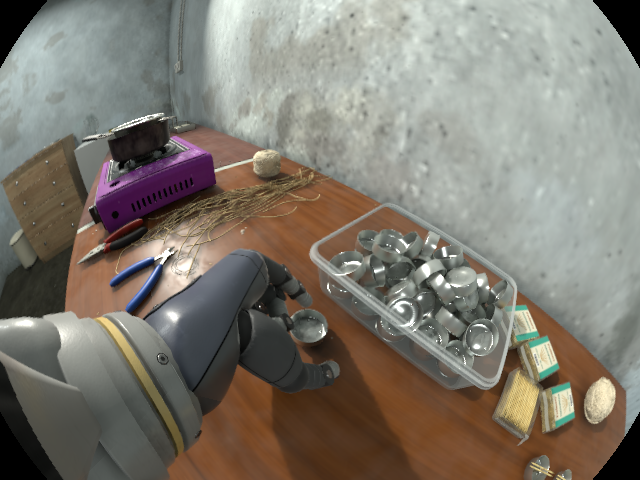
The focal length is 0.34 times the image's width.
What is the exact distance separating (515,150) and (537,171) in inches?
1.92

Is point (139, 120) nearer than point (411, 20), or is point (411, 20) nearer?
point (411, 20)

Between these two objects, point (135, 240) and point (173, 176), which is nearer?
point (135, 240)

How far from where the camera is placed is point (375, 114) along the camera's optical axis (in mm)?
375

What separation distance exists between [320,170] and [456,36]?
44.8cm

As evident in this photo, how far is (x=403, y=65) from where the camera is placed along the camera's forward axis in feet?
0.927

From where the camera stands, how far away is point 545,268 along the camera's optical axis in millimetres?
234

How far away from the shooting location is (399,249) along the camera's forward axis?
250 mm

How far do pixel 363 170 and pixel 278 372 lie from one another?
44.3 centimetres

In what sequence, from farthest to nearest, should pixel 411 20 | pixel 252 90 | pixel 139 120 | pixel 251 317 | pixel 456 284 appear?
pixel 252 90
pixel 139 120
pixel 411 20
pixel 456 284
pixel 251 317

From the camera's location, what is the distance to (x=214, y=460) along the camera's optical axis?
10.0 centimetres

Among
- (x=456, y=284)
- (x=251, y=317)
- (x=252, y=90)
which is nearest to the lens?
(x=251, y=317)

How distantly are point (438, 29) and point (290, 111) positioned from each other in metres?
0.434

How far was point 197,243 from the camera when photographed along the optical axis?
0.977 ft

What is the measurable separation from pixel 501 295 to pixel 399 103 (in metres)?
0.355

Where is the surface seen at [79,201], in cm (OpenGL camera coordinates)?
(-211.3, 33.8, -105.4)

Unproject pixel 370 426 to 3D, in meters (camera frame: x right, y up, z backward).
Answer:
(0.045, -0.165, -0.140)

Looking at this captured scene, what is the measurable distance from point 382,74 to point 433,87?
0.104 meters

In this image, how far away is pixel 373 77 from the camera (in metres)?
0.335

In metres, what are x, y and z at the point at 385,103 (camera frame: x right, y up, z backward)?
(0.125, 0.260, -0.348)

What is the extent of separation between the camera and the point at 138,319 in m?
0.056

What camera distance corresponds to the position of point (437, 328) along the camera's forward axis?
19.9cm

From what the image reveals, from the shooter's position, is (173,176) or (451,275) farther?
(173,176)
